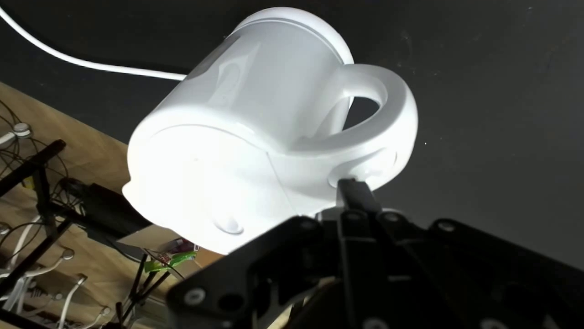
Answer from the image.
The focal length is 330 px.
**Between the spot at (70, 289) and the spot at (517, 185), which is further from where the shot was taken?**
The spot at (70, 289)

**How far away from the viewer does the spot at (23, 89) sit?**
440 millimetres

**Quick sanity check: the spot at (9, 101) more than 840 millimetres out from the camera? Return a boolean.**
True

